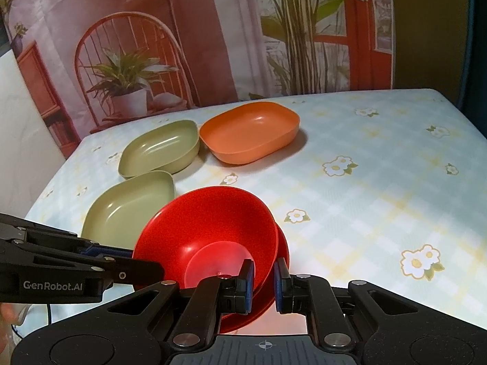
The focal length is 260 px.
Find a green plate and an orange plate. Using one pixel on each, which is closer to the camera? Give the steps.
Green plate: pixel (117, 218), depth ~ 32.6 cm
Orange plate: pixel (250, 131), depth ~ 41.9 cm
Depths: 32.6 < 41.9
Closer to the camera: green plate
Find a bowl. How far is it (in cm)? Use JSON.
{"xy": [203, 234], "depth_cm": 20.9}
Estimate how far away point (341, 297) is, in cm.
8.4
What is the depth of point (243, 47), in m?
0.519
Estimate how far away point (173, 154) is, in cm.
41.3
